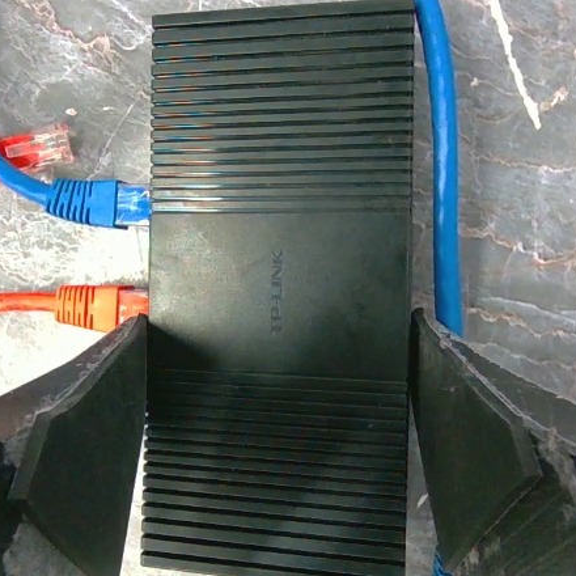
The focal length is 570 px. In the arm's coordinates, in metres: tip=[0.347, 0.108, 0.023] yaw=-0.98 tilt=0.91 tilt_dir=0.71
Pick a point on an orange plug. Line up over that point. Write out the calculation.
Orange plug: at (96, 308)
Going straight down, the gripper lands at: (281, 327)
Error right in the image ≈ -0.052 m
Error up in the image ≈ 0.005 m
Image right, in the arm's axes = (cos(yaw), sin(yaw)) = (cos(-0.98), sin(-0.98)) = (0.557, -0.830)
Image up, in the arm's axes = (-sin(yaw), cos(yaw)) = (0.830, 0.557)
Move = error right × image right + error up × image up = -0.052 × (0.557, -0.830) + 0.005 × (0.830, 0.557) = (-0.025, 0.046) m
New position = tip + move = (0.347, 0.108) + (-0.025, 0.046) = (0.322, 0.154) m
Length of the move = √((-0.025)² + 0.046²) = 0.052 m
Lined up to begin with (within 0.02 m)? 0.052 ≥ 0.02, so no
